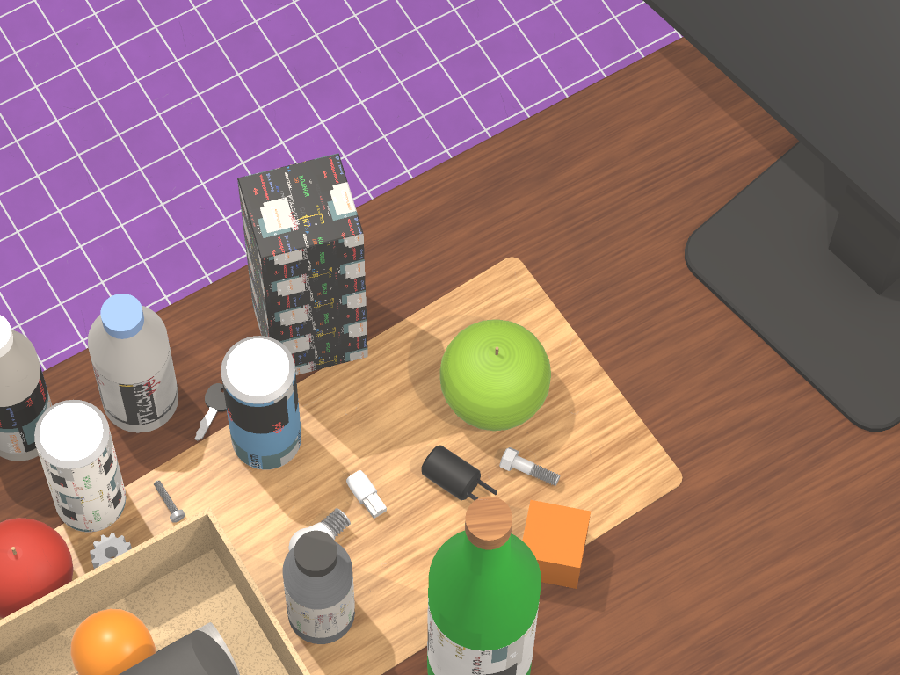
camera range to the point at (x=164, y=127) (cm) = 327
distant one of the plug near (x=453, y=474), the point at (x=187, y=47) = point at (x=187, y=47)
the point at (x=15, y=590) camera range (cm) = 201
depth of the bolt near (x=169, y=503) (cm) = 209
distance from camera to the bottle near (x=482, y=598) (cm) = 184
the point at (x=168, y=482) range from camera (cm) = 211
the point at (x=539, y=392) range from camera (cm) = 208
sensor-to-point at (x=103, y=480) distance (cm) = 202
